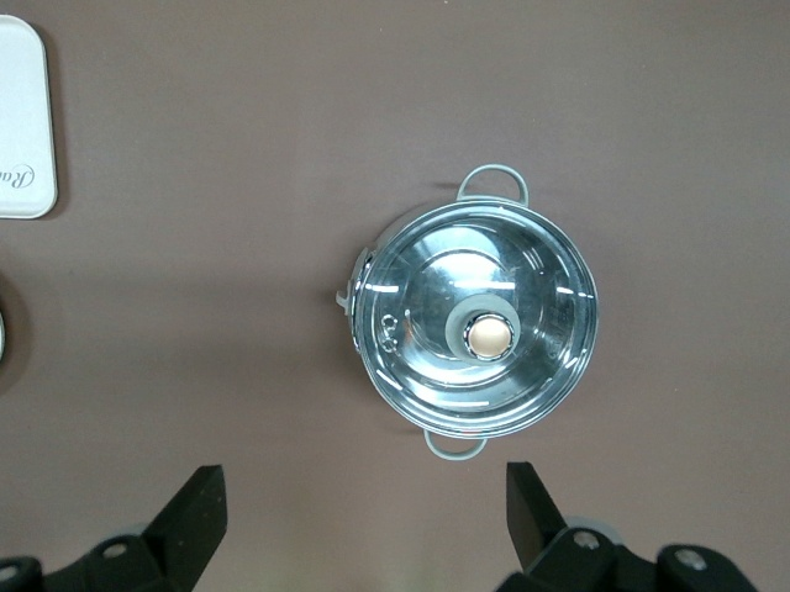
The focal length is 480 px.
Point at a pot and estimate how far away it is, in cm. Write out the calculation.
Location: (470, 302)
Endpoints: (373, 381), (577, 249)
Span in the image = sqrt((577 - 373)**2 + (381 - 249)**2) = 243 px
Real span ~ 23.7 cm
Distance = focal length * real span / span in the image = 480 * 23.7 / 243 = 46.8 cm
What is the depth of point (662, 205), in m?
0.585
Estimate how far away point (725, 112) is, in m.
0.570
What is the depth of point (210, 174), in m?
0.562
